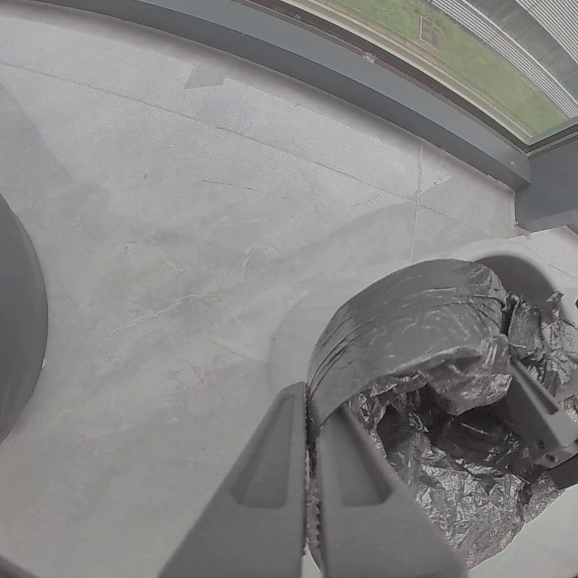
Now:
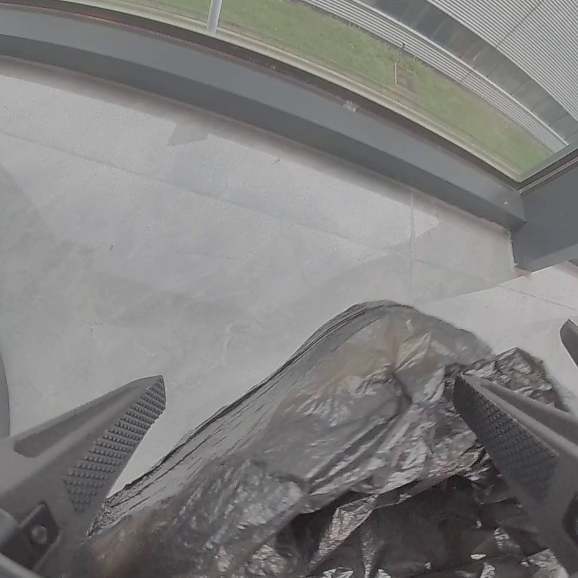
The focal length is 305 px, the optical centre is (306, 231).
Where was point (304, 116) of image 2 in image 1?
[325, 64]
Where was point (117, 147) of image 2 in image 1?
[150, 86]
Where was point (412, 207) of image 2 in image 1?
[421, 157]
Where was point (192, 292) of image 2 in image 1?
[217, 217]
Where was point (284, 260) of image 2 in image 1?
[300, 194]
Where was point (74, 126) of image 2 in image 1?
[109, 66]
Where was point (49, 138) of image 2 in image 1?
[85, 77]
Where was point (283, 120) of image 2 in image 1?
[305, 66]
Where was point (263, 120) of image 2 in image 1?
[286, 66]
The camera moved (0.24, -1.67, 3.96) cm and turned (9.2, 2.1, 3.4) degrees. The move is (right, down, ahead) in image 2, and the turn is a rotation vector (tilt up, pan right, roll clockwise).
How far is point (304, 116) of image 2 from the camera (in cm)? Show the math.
Same point in image 1: (325, 64)
Lens distortion: too large to triangulate
Depth ~ 38.6 cm
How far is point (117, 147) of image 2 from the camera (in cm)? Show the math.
Same point in image 1: (150, 86)
Lens distortion: too large to triangulate
Depth ~ 32.0 cm
